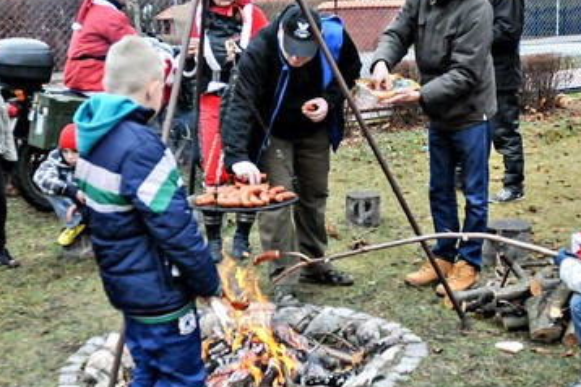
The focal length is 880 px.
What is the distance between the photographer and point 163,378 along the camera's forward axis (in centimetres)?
326

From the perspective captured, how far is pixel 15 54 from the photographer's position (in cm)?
832

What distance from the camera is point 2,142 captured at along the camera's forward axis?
6.50m

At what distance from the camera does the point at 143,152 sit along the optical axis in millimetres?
3025

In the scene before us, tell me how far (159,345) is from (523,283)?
2839mm

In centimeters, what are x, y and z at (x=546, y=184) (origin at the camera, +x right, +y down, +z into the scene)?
(259, -9, 884)

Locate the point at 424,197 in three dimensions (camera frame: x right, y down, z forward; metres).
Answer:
(1.27, 0.04, 8.32)

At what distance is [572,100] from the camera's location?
45.9ft

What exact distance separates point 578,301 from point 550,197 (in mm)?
4318

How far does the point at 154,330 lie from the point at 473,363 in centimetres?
210

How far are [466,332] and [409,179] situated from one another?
4.24 meters

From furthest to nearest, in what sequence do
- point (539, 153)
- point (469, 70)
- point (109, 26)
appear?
point (539, 153) > point (109, 26) > point (469, 70)

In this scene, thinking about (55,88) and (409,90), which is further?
(55,88)

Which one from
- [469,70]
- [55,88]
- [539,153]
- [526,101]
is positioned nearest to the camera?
[469,70]

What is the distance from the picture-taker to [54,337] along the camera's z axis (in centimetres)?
527

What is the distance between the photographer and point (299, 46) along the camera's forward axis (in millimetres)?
5118

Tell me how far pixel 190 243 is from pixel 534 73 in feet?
35.7

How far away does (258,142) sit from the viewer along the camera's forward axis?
5.57 m

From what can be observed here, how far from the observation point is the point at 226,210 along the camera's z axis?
169 inches

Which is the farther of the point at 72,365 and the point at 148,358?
the point at 72,365

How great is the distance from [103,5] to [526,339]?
13.2 ft

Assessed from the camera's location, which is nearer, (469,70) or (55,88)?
(469,70)

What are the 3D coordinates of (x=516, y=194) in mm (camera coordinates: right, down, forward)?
(2132, 9, 8223)
